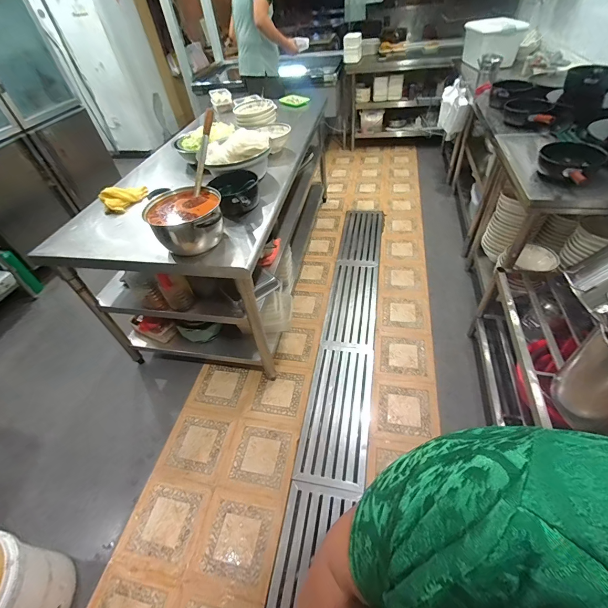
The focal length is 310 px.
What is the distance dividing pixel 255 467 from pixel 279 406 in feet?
0.900

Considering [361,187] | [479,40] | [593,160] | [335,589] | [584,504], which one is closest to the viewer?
[584,504]

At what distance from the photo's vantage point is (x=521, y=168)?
4.080 ft

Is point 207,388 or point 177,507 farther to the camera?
point 207,388

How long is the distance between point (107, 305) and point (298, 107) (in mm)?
1654

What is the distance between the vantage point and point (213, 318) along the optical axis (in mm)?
1299

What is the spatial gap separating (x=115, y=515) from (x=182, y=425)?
0.392 m

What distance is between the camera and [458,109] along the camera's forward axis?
207.9 centimetres

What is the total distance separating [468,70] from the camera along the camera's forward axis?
83.15 inches

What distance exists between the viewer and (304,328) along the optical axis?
69.98 inches

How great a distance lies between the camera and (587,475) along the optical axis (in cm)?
15.3

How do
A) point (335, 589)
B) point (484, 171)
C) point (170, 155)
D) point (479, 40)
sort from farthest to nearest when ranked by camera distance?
point (479, 40) > point (484, 171) > point (170, 155) > point (335, 589)

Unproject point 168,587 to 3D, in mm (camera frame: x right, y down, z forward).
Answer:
(-459, 963, 1068)

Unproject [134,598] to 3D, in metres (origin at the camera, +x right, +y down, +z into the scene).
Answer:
(-0.572, 0.993, 1.060)

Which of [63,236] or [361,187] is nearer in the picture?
[63,236]

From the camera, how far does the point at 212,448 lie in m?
1.359

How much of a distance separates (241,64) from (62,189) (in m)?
1.591

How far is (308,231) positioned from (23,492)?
1948 millimetres

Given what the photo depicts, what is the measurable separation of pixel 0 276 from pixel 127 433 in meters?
1.367

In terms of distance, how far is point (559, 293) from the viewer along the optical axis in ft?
4.009

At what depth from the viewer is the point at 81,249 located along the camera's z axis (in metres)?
1.194

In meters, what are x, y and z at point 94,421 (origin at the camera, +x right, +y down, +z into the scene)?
(-0.934, 0.526, 1.405)

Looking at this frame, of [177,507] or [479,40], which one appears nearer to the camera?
[177,507]
